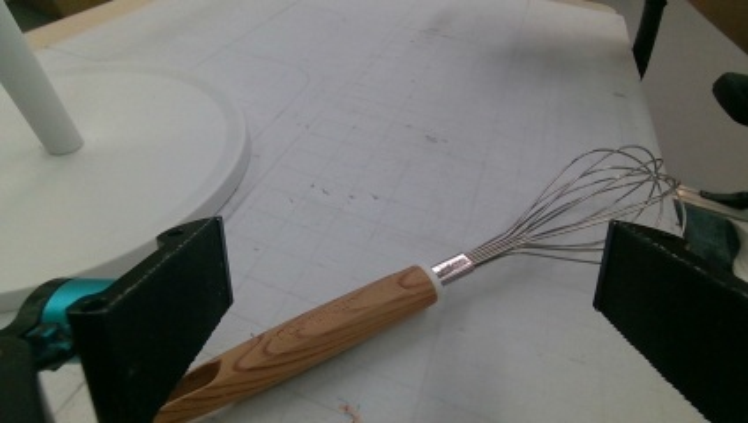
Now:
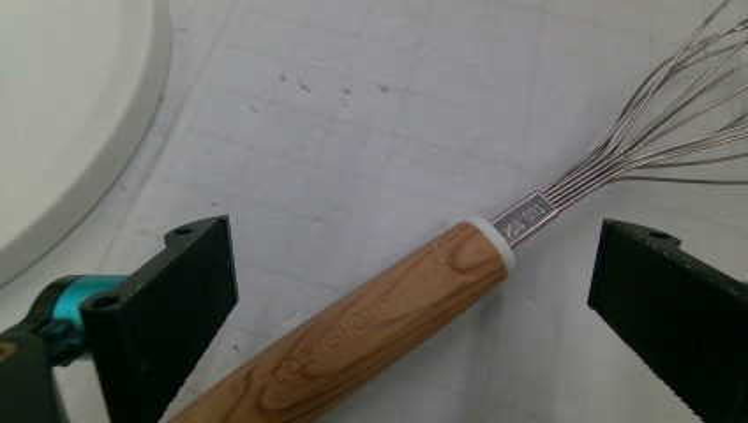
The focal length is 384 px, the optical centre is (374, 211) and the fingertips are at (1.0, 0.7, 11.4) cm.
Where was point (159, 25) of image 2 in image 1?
[244, 152]
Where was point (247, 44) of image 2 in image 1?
[294, 166]
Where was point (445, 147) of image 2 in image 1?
[411, 232]
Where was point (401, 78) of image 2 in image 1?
[387, 193]
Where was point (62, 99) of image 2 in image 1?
[179, 183]
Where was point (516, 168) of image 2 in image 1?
[457, 248]
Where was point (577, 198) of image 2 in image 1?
[487, 258]
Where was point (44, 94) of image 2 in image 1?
[169, 180]
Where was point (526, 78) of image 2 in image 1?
[470, 200]
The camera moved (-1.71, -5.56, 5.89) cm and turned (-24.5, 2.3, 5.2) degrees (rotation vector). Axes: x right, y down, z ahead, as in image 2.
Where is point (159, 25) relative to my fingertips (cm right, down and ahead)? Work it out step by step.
Same point in image 1: (244, 152)
Lens distortion: small
Corrected for the turn = (244, 152) rotated by (24.5, -2.3, -5.2) degrees = (188, -27)
Parallax in y = -27 - 25 = -52 px
Pixels from centre = -27 - 211 = -238 px
Depth = (focal length × move down - pixels from centre × move ahead) / parallax = (384 × (-5.56) - (-238) × 5.89) / (-52) = (-2135.04 - (-1401.82)) / (-52) = -733.22 / (-52) = 14.1 cm
Right of the camera = (x - centre x) × depth / focal length = (159 - 374) × 14.1 / 384 = -7.9 cm
Down from the camera = (y - centre y) × depth / focal length = (25 - 211) × 14.1 / 384 = -6.8 cm
Offset = (right, down, depth) - fingertips = (-7.9, -6.8, 14.1) - (1.0, 0.7, 11.4) = (-8.9, -7.5, 2.7) cm
Would closing now pinch that exact spot? no
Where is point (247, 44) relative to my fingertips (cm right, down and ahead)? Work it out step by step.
Same point in image 1: (294, 166)
Lens distortion: small
Corrected for the turn = (294, 166) rotated by (24.5, -2.3, -5.2) degrees = (251, -12)
Parallax in y = -12 - 44 = -56 px
Pixels from centre = -12 - 211 = -223 px
Depth = (focal length × move down - pixels from centre × move ahead) / parallax = (384 × (-5.56) - (-223) × 5.89) / (-56) = (-2135.04 - (-1313.47)) / (-56) = -821.57 / (-56) = 14.7 cm
Right of the camera = (x - centre x) × depth / focal length = (247 - 374) × 14.7 / 384 = -4.9 cm
Down from the camera = (y - centre y) × depth / focal length = (44 - 211) × 14.7 / 384 = -6.4 cm
Offset = (right, down, depth) - fingertips = (-4.9, -6.4, 14.7) - (1.0, 0.7, 11.4) = (-5.9, -7.1, 3.3) cm
Would closing now pinch that exact spot? no
